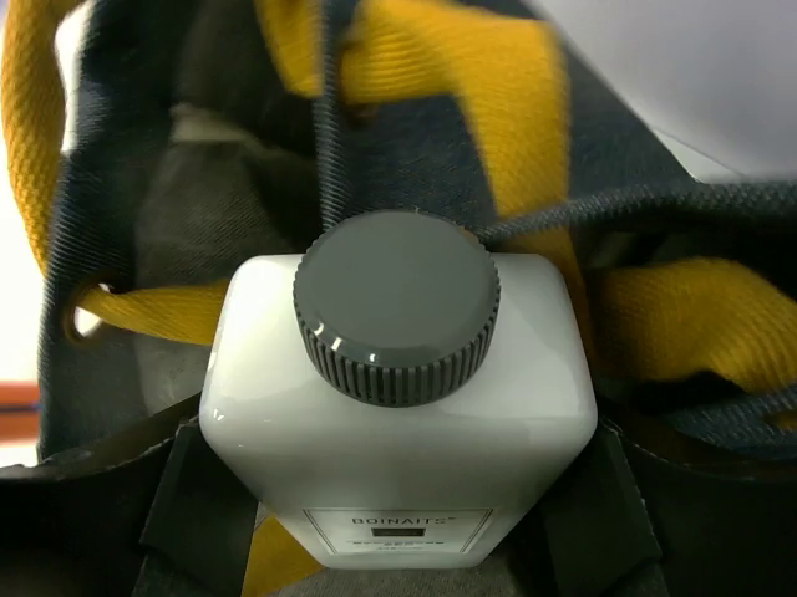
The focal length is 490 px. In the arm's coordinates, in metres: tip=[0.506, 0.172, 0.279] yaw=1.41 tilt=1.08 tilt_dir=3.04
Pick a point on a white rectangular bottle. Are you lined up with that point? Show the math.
White rectangular bottle: pixel (399, 387)
Where the gripper would land if lowered vertically: (397, 367)
Offset right in the picture: about 0.011 m
Offset up in the picture: about -0.009 m
Picture right, in the arm's axes = (cos(yaw), sin(yaw)) = (cos(1.41), sin(1.41)) = (0.160, 0.987)
Picture up, in the arm's axes = (-sin(yaw), cos(yaw)) = (-0.987, 0.160)
Move = offset right * picture right + offset up * picture up = 0.011 * (0.160, 0.987) + (-0.009) * (-0.987, 0.160) = (0.011, 0.009) m
New position = tip + move = (0.506, 0.172) + (0.011, 0.009) = (0.517, 0.181) m
Distance to move = sqrt(0.011^2 + 0.009^2) = 0.014 m
Lined up (within 0.02 m)? 0.014 < 0.02, so yes
